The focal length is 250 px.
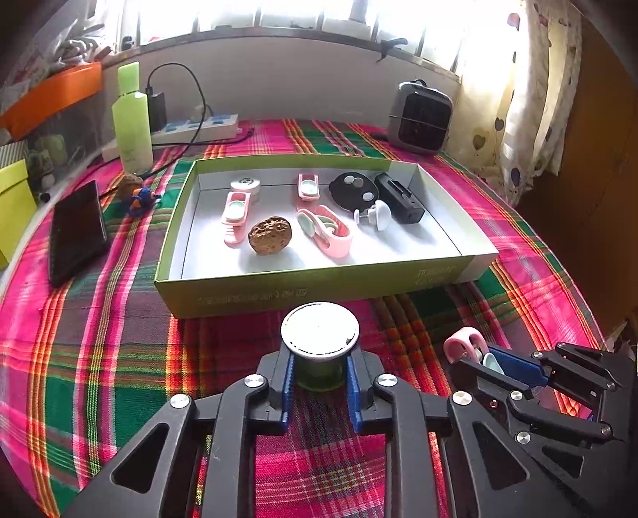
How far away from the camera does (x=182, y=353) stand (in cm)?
11.6

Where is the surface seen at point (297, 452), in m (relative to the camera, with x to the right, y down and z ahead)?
(-0.010, 0.087, 0.093)

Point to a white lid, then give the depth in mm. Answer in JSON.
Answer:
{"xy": [319, 329], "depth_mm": 104}

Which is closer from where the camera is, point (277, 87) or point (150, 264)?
point (150, 264)

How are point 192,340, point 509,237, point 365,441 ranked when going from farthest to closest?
point 509,237, point 192,340, point 365,441

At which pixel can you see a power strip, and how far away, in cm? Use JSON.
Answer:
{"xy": [216, 129], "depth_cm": 31.4}

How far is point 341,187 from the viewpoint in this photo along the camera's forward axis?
0.718 ft

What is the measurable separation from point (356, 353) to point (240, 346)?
0.066 metres

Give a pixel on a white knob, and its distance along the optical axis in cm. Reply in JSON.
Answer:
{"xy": [377, 215], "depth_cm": 19.1}

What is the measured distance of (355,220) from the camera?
20.5 cm

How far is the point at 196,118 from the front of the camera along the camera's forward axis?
320 mm

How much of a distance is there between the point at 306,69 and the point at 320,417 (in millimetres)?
614

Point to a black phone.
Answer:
(75, 231)

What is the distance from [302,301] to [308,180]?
11.7 cm

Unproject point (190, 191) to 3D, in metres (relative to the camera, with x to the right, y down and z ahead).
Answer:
(-0.107, -0.066, 0.177)

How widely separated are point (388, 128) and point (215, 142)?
29.6cm

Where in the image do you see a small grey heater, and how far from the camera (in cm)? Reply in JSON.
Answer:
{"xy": [420, 118], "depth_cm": 34.2}

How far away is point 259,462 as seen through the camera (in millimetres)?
88

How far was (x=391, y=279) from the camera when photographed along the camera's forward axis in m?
0.146

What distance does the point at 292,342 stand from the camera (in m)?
0.098

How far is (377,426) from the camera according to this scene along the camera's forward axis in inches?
2.57

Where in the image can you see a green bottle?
(132, 119)

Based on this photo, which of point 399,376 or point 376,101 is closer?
point 399,376
